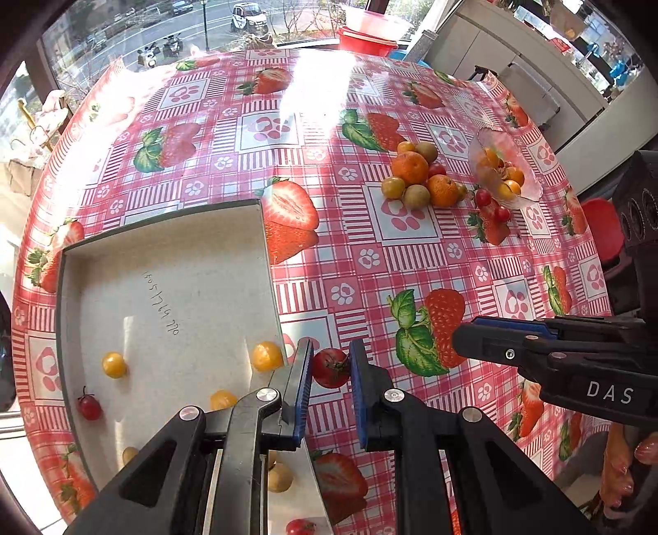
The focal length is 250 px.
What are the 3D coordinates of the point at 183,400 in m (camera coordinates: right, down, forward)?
(-0.116, 0.094, 0.159)

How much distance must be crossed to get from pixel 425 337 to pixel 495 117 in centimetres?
49.2

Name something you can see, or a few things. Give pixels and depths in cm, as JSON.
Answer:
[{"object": "tray", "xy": [173, 255], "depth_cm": 18.7}]

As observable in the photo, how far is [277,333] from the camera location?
0.188m

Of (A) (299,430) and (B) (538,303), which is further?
(B) (538,303)

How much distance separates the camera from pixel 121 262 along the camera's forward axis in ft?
0.575

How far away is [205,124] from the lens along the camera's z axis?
23.9 centimetres

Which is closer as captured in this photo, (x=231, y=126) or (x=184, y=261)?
(x=184, y=261)

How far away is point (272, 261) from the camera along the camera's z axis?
20.6cm

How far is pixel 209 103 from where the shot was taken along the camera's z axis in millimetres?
249

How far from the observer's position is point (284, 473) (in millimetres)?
143

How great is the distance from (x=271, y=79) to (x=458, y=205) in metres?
0.315

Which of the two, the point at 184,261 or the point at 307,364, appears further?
the point at 184,261

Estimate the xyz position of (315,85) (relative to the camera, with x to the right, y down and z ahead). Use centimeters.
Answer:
(-2.4, -28.2, 28.7)

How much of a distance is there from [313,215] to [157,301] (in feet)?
0.519

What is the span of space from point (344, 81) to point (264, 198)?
0.256 m

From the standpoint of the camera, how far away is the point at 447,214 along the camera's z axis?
25.8 cm

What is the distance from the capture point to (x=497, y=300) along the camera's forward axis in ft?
0.782
